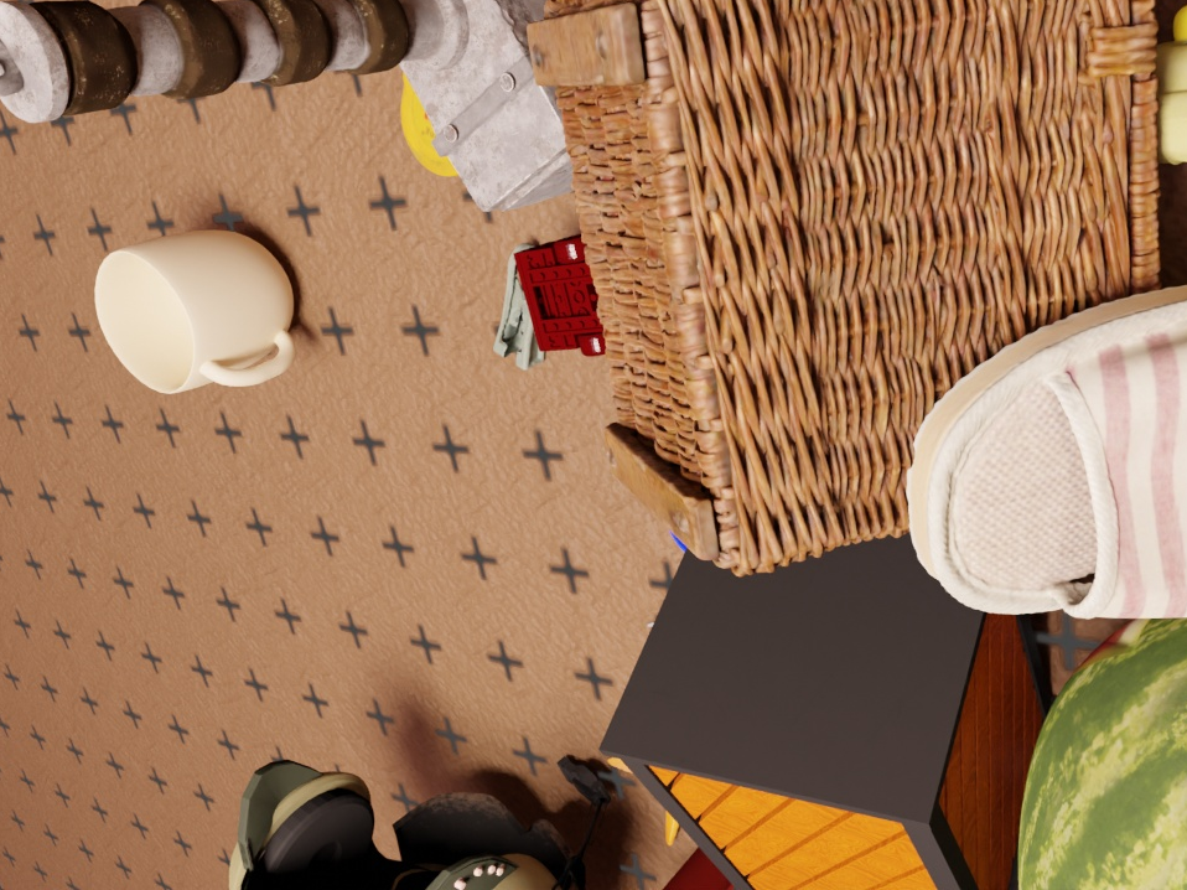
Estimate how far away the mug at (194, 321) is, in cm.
76.8
